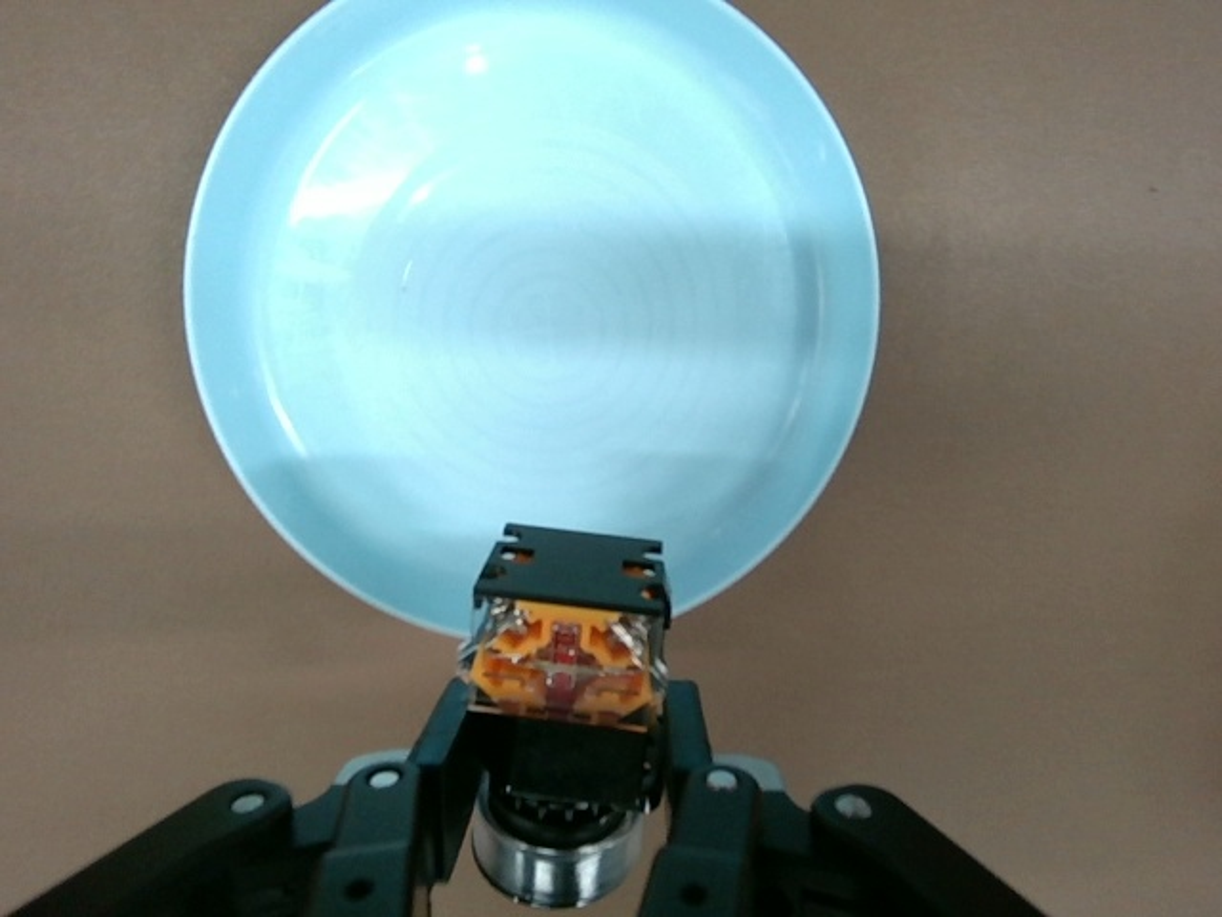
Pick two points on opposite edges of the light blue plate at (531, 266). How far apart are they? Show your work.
True size ≈ 18.4 cm
Edge pixels: (188, 317), (875, 317)
Size in the image = 875 - 188 = 687 px
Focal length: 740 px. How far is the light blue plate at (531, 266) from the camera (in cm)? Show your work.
Depth = focal length · true size / size in the image = 740 · 18.4 / 687 = 19.8 cm
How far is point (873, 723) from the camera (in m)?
0.276
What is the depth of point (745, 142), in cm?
19.9
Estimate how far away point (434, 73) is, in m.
0.184
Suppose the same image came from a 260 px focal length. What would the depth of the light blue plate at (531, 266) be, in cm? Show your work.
Depth = focal length · true size / size in the image = 260 · 18.4 / 687 = 7.0 cm
